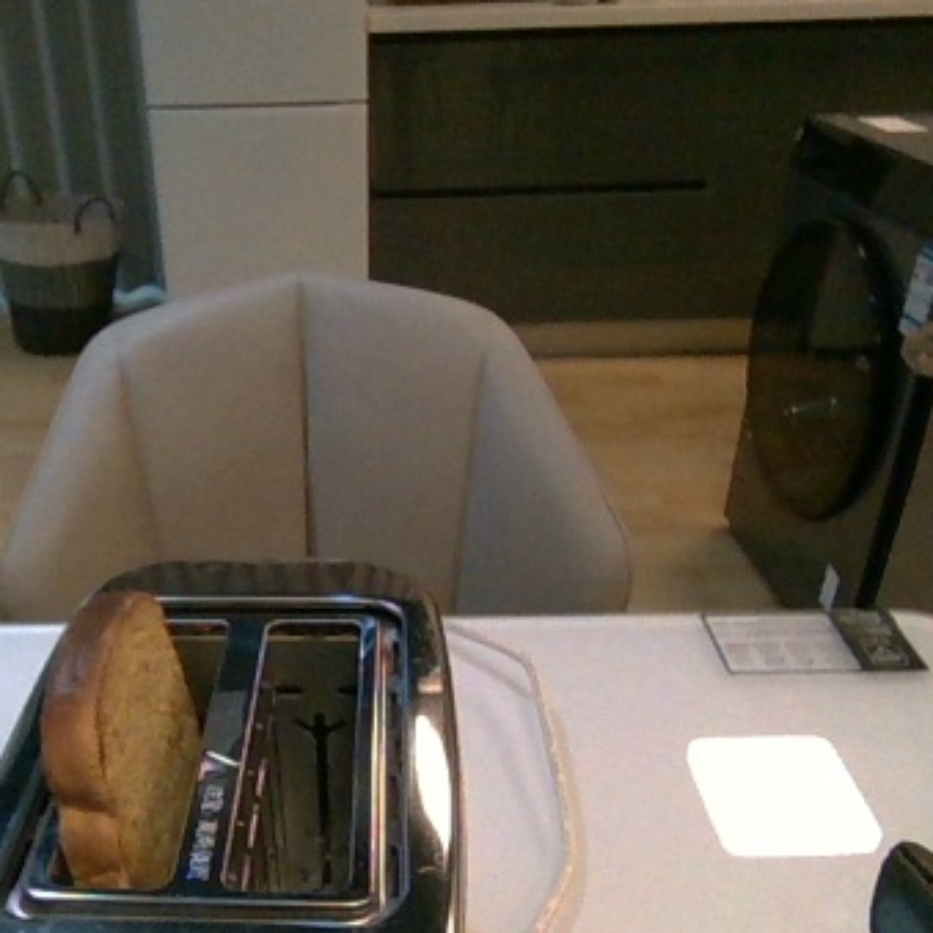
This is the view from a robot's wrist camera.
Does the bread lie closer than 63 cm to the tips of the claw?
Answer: yes
